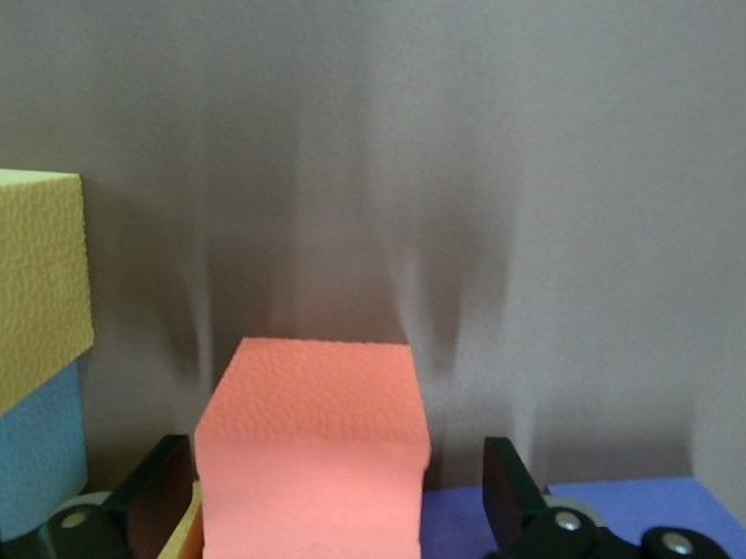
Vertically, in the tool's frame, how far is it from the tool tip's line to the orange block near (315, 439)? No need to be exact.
up by 0.03 m
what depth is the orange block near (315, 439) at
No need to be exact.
approx. 0.12 m
